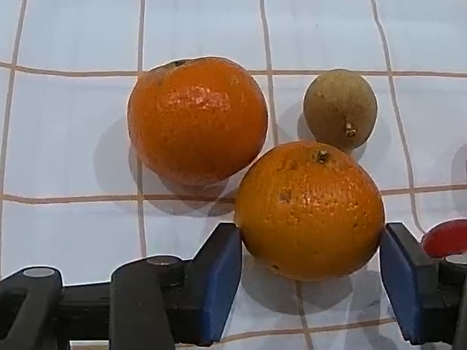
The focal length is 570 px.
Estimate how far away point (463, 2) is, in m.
0.251
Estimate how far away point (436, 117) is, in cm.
21.9
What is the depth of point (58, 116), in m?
0.181
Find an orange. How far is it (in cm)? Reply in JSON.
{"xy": [307, 207], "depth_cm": 14.3}
